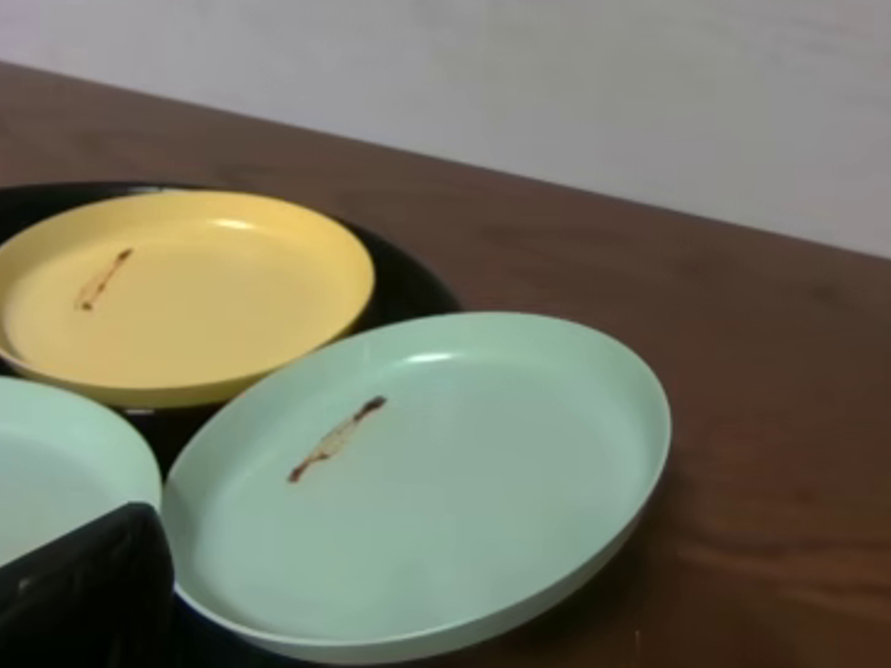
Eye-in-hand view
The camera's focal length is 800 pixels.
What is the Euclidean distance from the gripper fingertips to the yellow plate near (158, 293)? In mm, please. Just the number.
375
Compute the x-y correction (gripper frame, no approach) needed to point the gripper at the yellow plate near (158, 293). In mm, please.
left by 205 / down by 102
